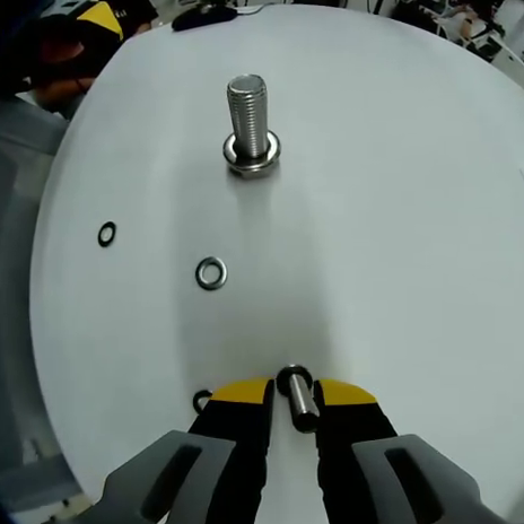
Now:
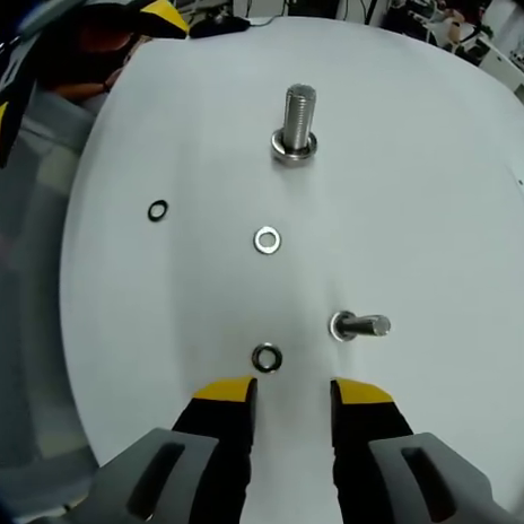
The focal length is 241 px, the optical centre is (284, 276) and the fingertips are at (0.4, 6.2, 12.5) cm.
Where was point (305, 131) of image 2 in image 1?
[261, 134]
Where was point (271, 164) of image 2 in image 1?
[227, 176]
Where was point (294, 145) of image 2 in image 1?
[250, 152]
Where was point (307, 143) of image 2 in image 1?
[266, 149]
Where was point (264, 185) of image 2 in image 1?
[219, 202]
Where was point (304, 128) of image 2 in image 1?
[259, 130]
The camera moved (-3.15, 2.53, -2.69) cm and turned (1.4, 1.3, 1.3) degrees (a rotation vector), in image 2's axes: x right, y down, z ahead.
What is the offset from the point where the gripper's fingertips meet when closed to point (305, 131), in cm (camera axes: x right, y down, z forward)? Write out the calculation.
Same point in image 1: (261, 134)
Lens distortion: too large to triangulate
Depth by eye ~ 14.5 cm
Right of the camera ~ 1.5 cm
Down from the camera ~ -10.0 cm
From the fingertips = (right, down, depth) - fingertips = (1.5, -10.0, 14.5) - (0.4, 6.2, 12.5) = (1.1, -16.2, 2.0) cm
Between the fingers? no
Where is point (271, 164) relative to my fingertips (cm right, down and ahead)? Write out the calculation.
Same point in image 1: (227, 176)
Lens distortion: small
Corrected for the turn = (227, 176) rotated by (-1.4, -1.3, -1.3) degrees = (220, 184)
Disparity in x = 220 - 271 = -51 px
Pixels from centre = 220 - 284 = -64 px
Depth = (focal length * move right - pixels from centre * move ahead) / disparity = (241 * (-3.15) - (-64) * (-2.69)) / (-51) = (-759.15 - 172.16) / (-51) = -931.31 / (-51) = 18.3 cm
Right of the camera ~ -1.1 cm
Down from the camera ~ -9.2 cm
From the fingertips = (right, down, depth) - fingertips = (-1.1, -9.2, 18.3) - (0.4, 6.2, 12.5) = (-1.5, -15.4, 5.8) cm
Between the fingers? no
